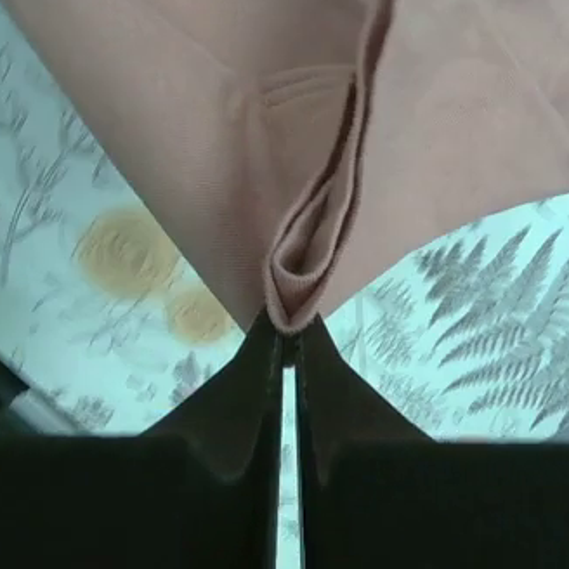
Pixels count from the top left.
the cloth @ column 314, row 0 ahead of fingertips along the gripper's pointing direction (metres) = 0.107
